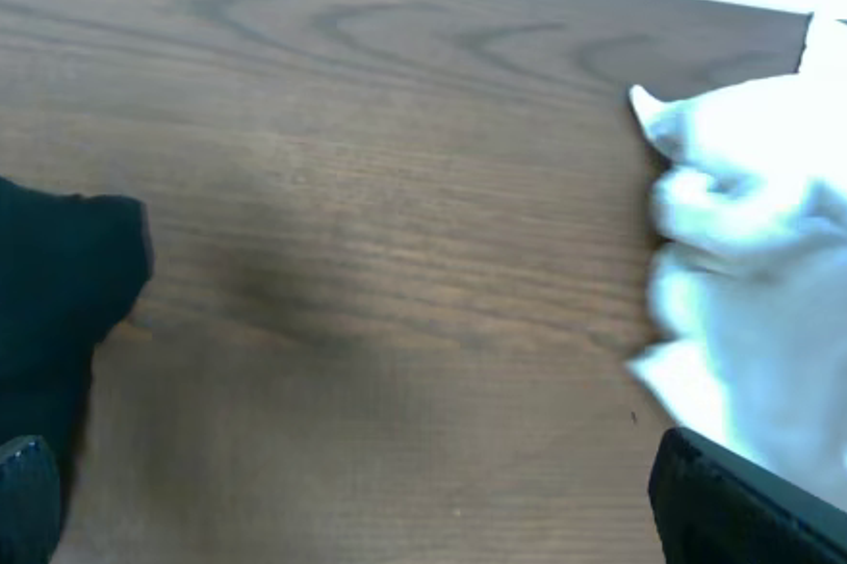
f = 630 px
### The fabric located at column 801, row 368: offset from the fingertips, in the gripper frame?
right by 9.1 in, then down by 4.7 in, then forward by 7.1 in

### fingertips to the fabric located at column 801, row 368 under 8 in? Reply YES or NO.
NO

